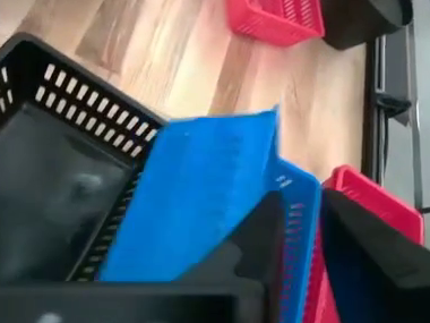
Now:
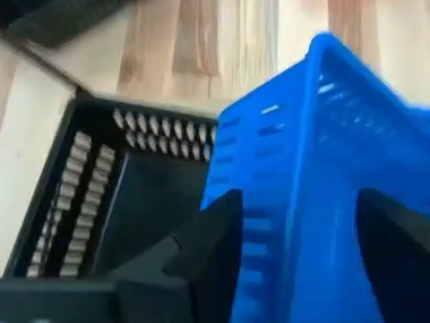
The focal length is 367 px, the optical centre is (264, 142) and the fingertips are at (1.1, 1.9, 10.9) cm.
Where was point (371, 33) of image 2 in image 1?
[246, 97]
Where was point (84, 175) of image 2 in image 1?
out of view
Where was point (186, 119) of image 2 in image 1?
[114, 100]
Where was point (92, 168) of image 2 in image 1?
out of view
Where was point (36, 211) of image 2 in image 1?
out of view
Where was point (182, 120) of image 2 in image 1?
[111, 100]
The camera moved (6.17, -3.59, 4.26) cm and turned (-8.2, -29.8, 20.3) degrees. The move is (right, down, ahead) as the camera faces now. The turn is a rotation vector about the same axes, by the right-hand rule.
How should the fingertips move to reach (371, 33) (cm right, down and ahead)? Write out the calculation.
Same point in image 1: (246, 97)
Lens distortion: small
With the camera's turn undone = (246, 97) rotated by (8.2, 29.8, -20.3) degrees = (421, 8)
Parallax in x = 421 - 371 = 50 px
Pixels from centre = 421 - 264 = 157 px
Depth = (focal length * move right - pixels from centre * move ahead) / parallax = (367 * 6.17 - 157 * 4.26) / 50 = (2264.39 - 668.82) / 50 = 1595.57 / 50 = 31.9 cm
Right of the camera = (x - centre x) * depth / focal length = (371 - 264) * 31.9 / 367 = 9.3 cm
Down from the camera = (y - centre y) * depth / focal length = (33 - 142) * 31.9 / 367 = -9.5 cm
Offset = (right, down, depth) - fingertips = (9.3, -9.5, 31.9) - (1.1, 1.9, 10.9) = (8.2, -11.4, 21.0) cm
Would the fingertips close on that exact spot? no
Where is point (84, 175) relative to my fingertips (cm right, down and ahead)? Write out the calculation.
Same point in image 1: out of view, so can't triangulate
Depth ~ 20.4 cm
Right of the camera = (x - centre x) * depth / focal length = (84 - 264) * 20.4 / 367 = -10.0 cm
Down from the camera = (y - centre y) * depth / focal length = (175 - 142) * 20.4 / 367 = 1.8 cm
Offset = (right, down, depth) - fingertips = (-10.0, 1.8, 20.4) - (1.1, 1.9, 10.9) = (-11.1, -0.1, 9.5) cm
Would the fingertips close on that exact spot? no
